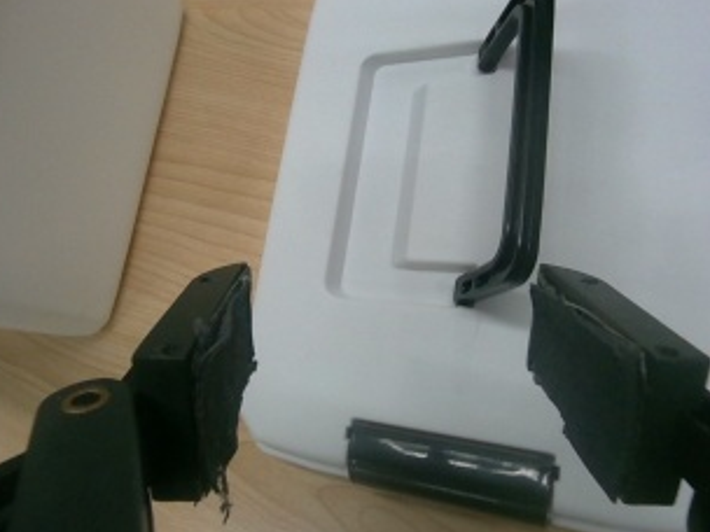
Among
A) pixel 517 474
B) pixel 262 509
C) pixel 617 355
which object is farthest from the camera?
pixel 262 509

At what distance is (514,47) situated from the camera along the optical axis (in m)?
0.202

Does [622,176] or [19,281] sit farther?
[19,281]

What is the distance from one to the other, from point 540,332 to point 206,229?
21.0cm

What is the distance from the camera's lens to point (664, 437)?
69 millimetres

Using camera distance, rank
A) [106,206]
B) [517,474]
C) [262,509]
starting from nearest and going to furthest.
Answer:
[517,474] < [262,509] < [106,206]

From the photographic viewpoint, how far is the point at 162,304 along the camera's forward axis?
26.8 centimetres

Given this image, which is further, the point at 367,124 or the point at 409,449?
the point at 367,124

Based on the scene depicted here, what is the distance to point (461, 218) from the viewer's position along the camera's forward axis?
19.1 cm

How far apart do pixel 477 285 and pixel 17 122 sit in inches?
7.98

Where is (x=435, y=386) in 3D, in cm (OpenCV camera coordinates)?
(2.8, 4.2, 17.7)

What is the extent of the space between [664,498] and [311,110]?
0.198 m

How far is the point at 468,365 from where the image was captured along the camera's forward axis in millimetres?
174

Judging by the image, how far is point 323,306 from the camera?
0.200 meters

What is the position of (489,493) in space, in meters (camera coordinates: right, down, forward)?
(0.043, 0.073, 0.161)

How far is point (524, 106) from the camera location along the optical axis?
0.153 metres

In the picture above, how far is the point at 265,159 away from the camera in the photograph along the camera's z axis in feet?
0.879

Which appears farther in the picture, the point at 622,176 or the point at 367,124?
the point at 367,124

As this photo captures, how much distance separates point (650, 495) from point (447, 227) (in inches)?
5.09

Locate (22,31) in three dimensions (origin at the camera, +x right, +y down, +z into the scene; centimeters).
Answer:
(-14.2, -10.0, 21.4)

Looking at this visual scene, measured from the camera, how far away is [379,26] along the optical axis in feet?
0.753

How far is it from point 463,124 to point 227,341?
152 millimetres

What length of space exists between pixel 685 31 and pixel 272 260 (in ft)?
0.573
